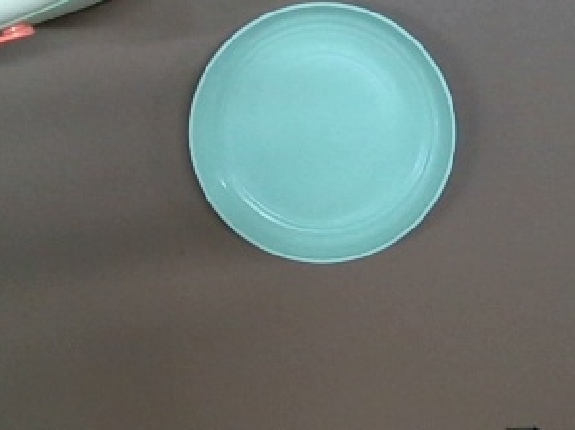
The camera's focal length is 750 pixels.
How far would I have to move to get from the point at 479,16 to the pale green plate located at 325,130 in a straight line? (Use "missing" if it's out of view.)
About 14.4 cm.
